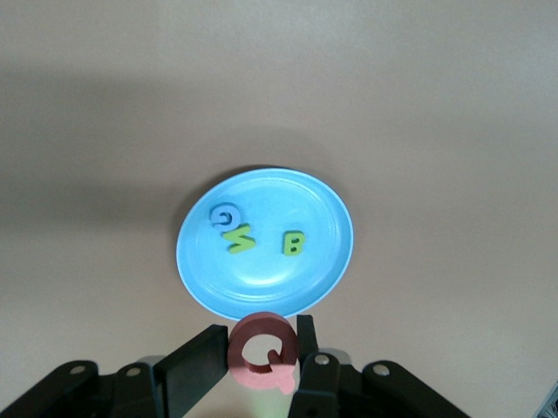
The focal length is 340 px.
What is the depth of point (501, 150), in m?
0.407
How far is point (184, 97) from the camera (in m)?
0.313
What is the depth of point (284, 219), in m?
0.385
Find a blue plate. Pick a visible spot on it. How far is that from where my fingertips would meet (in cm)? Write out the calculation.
Where the fingertips would meet: pixel (258, 333), depth ≈ 16.4 cm
Blue plate: pixel (264, 244), depth ≈ 39.3 cm
Forward = object depth - fingertip depth = 39.3 - 16.4 = 22.9 cm
Right of the fingertips ≈ -0.8 cm
Down from the fingertips ≈ -2.0 cm
Distance = sqrt(forward^2 + right^2 + down^2) = sqrt(22.9^2 + (-0.8)^2 + (-2.0)^2) = 23.0 cm
